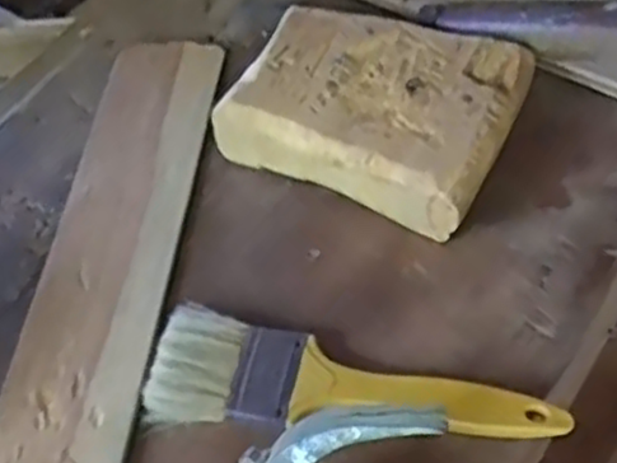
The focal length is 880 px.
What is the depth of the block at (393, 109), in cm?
43.6
